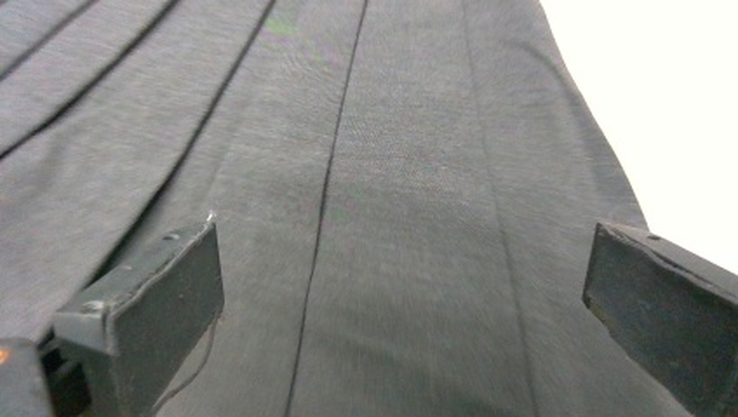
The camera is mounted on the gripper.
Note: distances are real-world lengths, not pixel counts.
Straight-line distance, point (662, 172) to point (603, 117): 4.6 centimetres.
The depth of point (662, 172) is 21.0 centimetres.
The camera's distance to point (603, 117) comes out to 23.1 centimetres.
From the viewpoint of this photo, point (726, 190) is 20.2 centimetres away.
